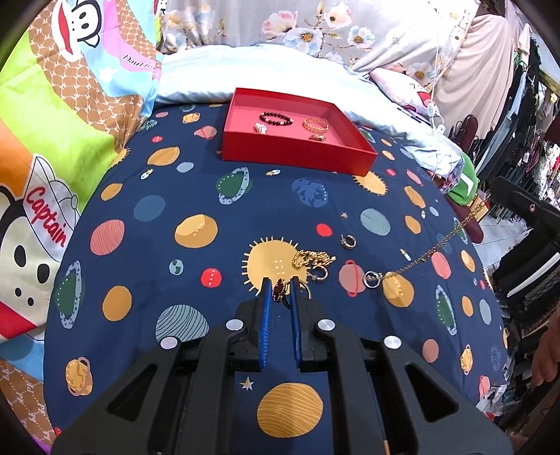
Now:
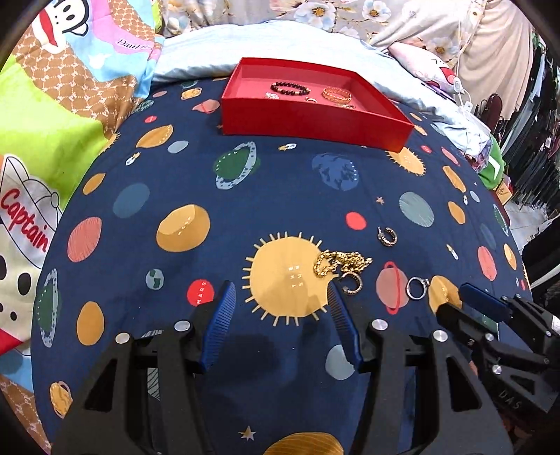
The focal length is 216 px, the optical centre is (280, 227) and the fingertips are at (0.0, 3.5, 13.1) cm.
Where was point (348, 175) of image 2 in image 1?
[319, 195]
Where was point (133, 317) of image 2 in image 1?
[157, 295]
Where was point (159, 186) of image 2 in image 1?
[173, 198]
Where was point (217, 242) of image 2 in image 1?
[222, 241]
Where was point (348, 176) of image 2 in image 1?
[319, 196]
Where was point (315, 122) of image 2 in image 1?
[295, 153]
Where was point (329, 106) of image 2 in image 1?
[307, 141]
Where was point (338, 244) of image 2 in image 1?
[309, 245]
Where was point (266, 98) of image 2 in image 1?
[257, 133]
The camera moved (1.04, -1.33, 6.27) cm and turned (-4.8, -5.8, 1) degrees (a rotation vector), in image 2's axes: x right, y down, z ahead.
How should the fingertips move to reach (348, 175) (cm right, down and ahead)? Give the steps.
Same point in image 1: (319, 195)
Lens distortion: small
With the camera's turn undone = (319, 195) rotated by (4.8, 5.8, -1) degrees = (342, 174)
Shift in x = 342 − 348 = -6 px, too small to triangulate
Depth ≈ 21.0 cm
Right of the camera ≈ 7.0 cm
Down from the camera ≈ -5.4 cm
Offset = (right, down, depth) − fingertips = (7.0, -5.4, 21.0) − (0.0, 3.5, 13.1) = (7.0, -8.9, 7.9) cm
If I closed now, would that point be between the fingertips? no
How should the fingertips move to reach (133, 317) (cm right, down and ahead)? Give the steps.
Same point in image 1: (157, 295)
Lens distortion: too large to triangulate
Depth ≈ 11.3 cm
Right of the camera ≈ -10.1 cm
Down from the camera ≈ 6.2 cm
Offset = (right, down, depth) − fingertips = (-10.1, 6.2, 11.3) − (0.0, 3.5, 13.1) = (-10.1, 2.7, -1.8) cm
If I closed now, would that point be between the fingertips? no
